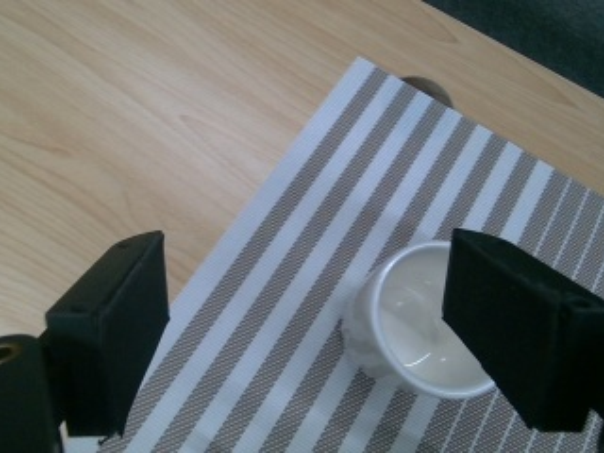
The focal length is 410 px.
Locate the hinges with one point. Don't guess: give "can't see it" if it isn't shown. can't see it
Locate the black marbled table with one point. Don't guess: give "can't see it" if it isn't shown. can't see it
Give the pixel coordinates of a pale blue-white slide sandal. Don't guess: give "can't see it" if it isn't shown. can't see it
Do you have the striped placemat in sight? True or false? true
